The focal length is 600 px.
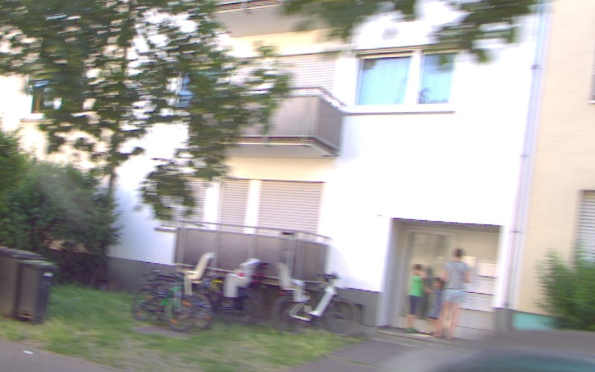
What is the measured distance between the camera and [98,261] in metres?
15.4

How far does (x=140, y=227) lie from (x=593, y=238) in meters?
9.80

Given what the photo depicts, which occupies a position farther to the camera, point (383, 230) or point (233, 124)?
point (383, 230)

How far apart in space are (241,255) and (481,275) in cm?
516

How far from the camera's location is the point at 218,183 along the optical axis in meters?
6.74

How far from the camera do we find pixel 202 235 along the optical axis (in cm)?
1274

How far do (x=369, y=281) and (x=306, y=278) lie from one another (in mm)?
1403

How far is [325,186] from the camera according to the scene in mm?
13358

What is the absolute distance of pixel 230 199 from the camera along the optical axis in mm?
14294

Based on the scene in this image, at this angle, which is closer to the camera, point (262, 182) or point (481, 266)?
point (481, 266)

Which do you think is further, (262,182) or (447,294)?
(262,182)

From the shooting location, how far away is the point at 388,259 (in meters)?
12.9

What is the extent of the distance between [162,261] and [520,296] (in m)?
7.96

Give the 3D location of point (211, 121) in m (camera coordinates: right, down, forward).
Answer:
(-1.01, -0.71, 7.05)

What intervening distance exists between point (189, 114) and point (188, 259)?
7255 millimetres

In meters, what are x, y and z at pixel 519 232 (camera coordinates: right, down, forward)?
(3.93, 0.85, 11.68)

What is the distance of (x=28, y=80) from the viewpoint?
477 centimetres

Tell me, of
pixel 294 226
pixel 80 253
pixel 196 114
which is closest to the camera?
pixel 196 114

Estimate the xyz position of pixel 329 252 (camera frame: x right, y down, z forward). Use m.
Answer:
(0.66, 1.37, 13.10)

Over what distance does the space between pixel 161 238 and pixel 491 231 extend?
24.5ft

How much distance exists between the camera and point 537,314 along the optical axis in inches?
449

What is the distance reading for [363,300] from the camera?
499 inches

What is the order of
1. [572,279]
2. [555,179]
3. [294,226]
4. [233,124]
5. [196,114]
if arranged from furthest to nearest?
[294,226] → [555,179] → [572,279] → [233,124] → [196,114]
